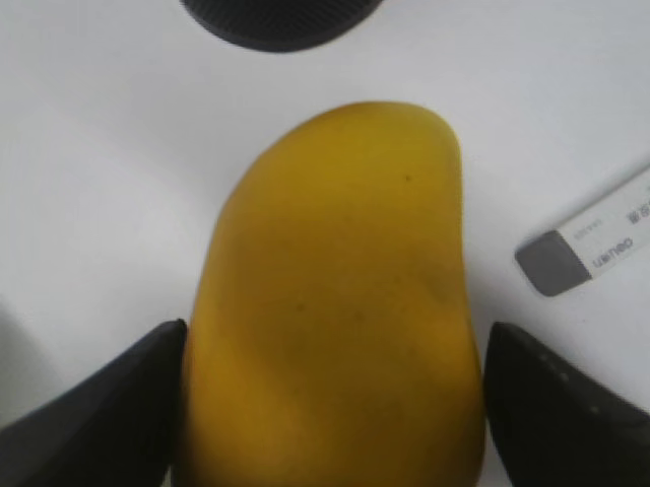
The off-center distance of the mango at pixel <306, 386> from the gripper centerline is 0.5 centimetres left.
